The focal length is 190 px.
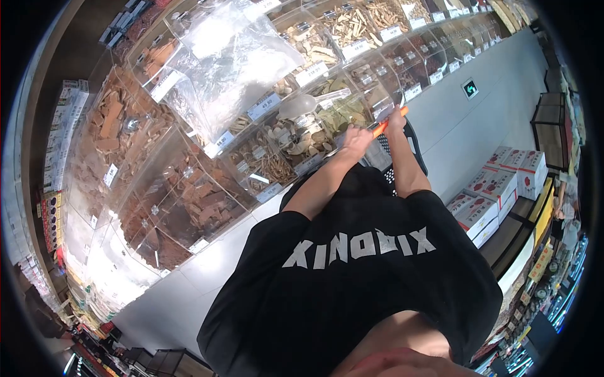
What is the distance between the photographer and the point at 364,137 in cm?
50.8

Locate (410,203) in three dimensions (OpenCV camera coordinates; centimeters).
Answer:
(22.8, 3.1, 34.6)

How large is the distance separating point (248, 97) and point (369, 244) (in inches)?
18.16

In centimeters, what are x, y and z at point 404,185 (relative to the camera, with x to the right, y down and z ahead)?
(24.5, -0.7, 40.3)

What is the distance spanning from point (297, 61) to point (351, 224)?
16.83 inches

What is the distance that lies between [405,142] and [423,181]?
0.139 metres

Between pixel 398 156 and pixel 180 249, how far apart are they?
88.0cm

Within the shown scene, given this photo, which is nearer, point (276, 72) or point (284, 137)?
point (276, 72)

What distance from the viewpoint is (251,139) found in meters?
0.669

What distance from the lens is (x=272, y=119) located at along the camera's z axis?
60.6 cm

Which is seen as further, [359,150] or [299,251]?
[359,150]

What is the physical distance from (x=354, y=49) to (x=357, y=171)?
15.20 inches

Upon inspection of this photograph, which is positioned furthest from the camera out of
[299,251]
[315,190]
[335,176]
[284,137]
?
[284,137]

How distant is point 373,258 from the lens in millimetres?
237

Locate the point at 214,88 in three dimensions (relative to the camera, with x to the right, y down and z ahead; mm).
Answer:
(-227, -268, 435)

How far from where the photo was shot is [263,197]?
2.266 ft

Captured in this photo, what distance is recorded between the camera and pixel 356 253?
0.820 ft

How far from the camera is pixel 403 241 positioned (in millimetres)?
272

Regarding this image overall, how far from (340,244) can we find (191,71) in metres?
0.541

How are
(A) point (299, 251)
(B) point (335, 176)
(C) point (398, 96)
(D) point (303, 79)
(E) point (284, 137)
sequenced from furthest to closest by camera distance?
(C) point (398, 96), (E) point (284, 137), (D) point (303, 79), (B) point (335, 176), (A) point (299, 251)

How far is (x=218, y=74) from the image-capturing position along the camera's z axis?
415 mm

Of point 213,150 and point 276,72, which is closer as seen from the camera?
point 276,72

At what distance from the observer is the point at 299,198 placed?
370 millimetres
